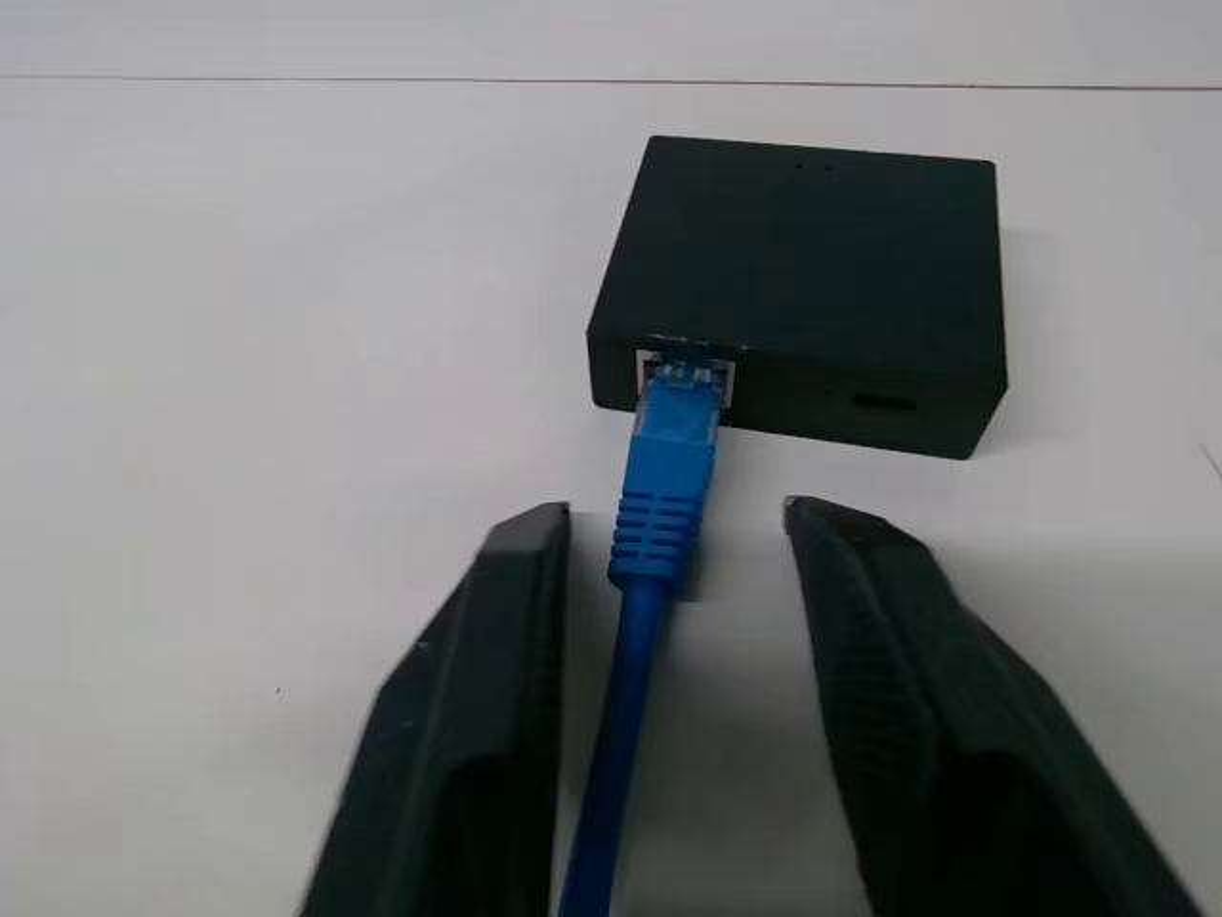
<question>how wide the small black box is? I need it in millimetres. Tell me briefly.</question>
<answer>Maybe 55 millimeters.</answer>
